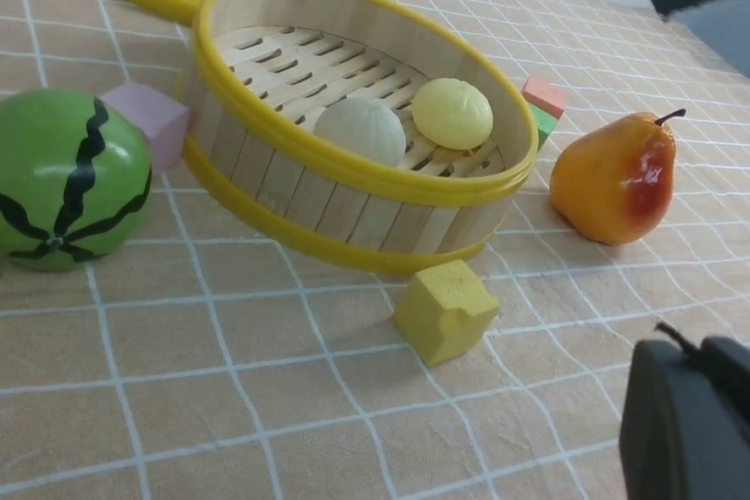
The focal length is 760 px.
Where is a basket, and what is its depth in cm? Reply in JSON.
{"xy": [305, 43], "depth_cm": 54.5}
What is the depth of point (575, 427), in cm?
38.6
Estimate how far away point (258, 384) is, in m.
0.331
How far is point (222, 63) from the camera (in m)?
0.399
